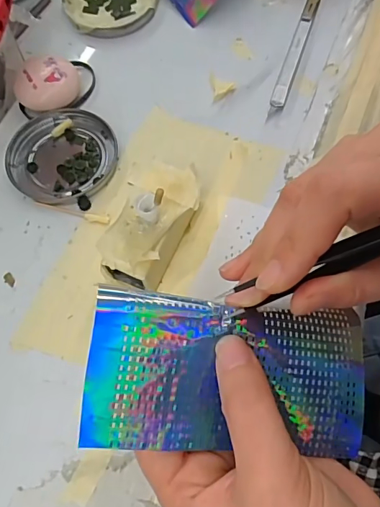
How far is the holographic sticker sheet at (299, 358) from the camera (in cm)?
19.1
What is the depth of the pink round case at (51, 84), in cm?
33.5
